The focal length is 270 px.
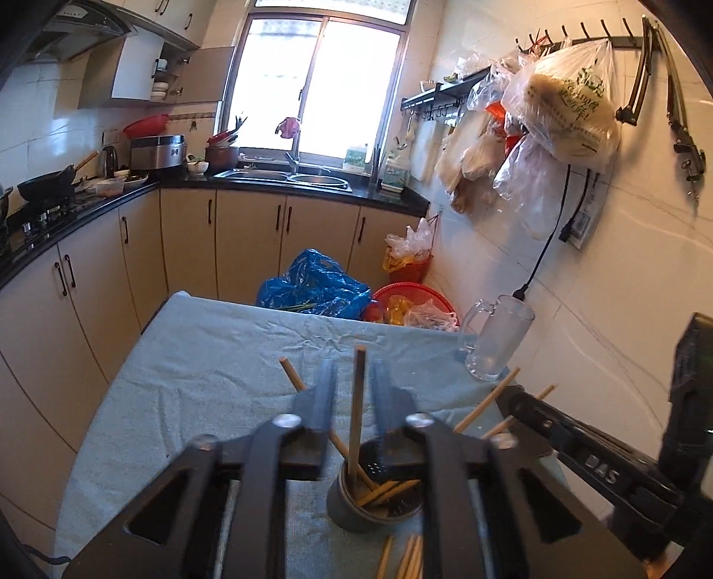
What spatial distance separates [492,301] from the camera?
2.534 ft

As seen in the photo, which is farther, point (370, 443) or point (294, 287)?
point (294, 287)

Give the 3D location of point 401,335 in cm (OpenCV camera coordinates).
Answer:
(9.4, 7.6, 53.4)

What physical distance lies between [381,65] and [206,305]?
1.918m

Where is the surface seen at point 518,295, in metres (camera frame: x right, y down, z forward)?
(0.425, -0.002, 0.620)

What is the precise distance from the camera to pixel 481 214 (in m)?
0.858

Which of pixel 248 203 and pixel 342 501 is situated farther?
pixel 248 203

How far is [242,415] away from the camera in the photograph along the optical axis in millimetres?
310

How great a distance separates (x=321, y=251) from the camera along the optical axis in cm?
140.0

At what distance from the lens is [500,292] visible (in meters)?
0.734

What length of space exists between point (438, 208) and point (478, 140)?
1.593 ft

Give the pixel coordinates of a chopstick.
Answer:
(356,401)

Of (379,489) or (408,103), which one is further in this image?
(408,103)

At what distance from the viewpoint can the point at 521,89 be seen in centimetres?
34.5

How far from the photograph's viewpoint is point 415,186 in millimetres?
1513

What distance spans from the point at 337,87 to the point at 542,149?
5.111 ft

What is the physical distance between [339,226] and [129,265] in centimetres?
107.3

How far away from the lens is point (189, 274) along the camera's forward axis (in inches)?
54.62

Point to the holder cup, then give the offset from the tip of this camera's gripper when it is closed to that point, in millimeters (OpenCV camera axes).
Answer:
[374, 495], offset (18, 135, 60)
